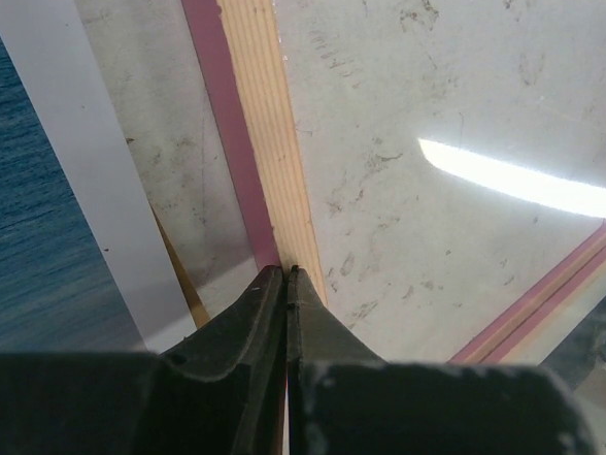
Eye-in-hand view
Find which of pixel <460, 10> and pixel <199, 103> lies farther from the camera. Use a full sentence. Checking pixel <460, 10> against pixel <199, 103>, the farther from the camera turns out to be pixel <460, 10>.
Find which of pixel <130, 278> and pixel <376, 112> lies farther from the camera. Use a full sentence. Checking pixel <130, 278> against pixel <376, 112>, the farther from the camera turns out to be pixel <376, 112>.
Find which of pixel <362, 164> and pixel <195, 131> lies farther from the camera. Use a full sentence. Checking pixel <362, 164> against pixel <195, 131>, the farther from the camera turns out to be pixel <362, 164>.
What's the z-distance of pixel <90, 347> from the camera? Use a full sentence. In this image, the depth of pixel <90, 347> is roughly 13.1 cm.
